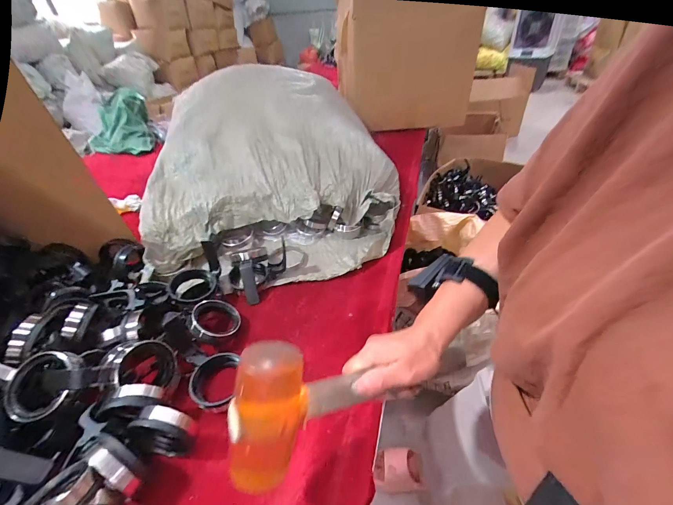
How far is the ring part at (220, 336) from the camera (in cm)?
45.5
